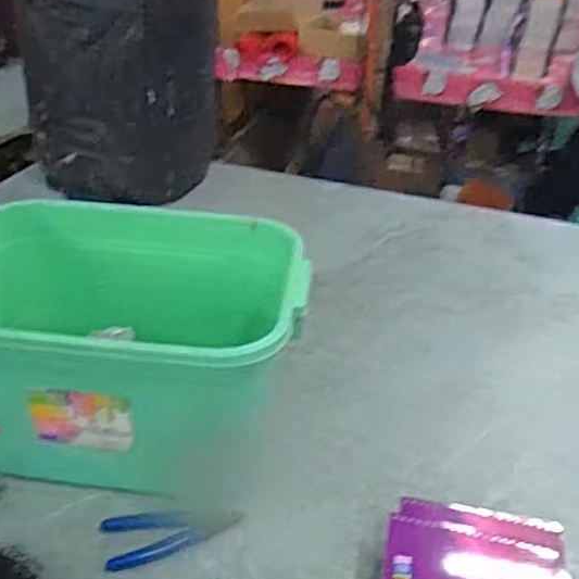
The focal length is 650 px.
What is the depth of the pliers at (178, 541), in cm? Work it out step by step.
Opposite edges: (101, 533), (235, 513)
True size across the view ≈ 12.2 cm
Apparent size = √((235 - 101)² + (533 - 513)²) = 135 px
Distance from the camera = focal length × true size / apparent size = 650 × 12.2 / 135 = 58.7 cm
